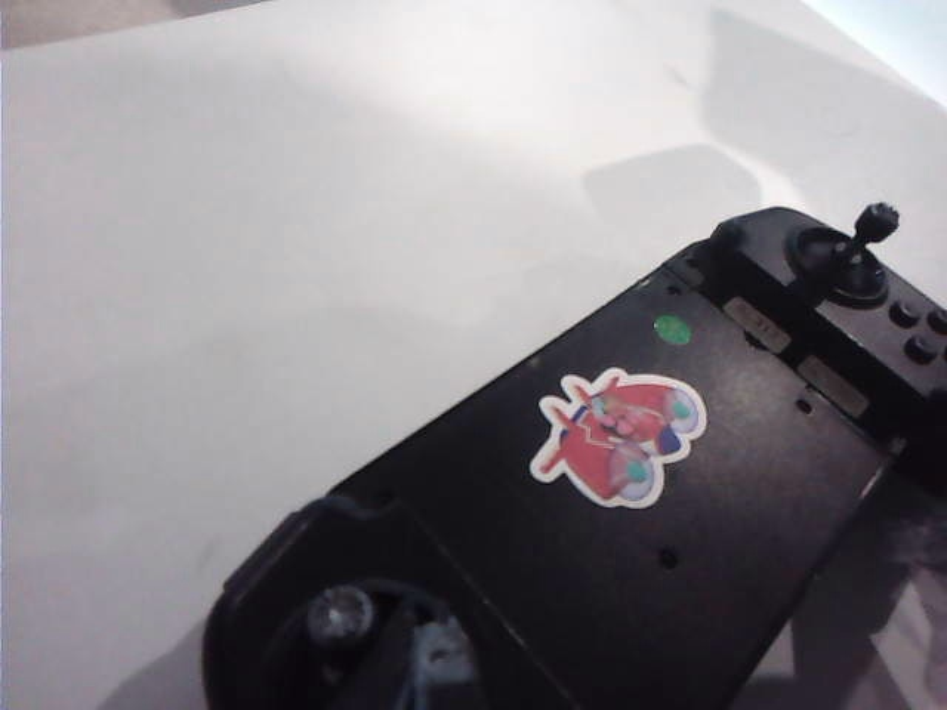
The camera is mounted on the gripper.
Input: Relative to my fingertips, how far to the side is the controller? [millimeters]
Output: The left/right displacement of the controller relative to the tool tip is 33 mm to the right.
Input: Would the hand remain short of the controller following a 22 mm forward move along its axis? Write 1 for yes and 0 for no.
Output: 1
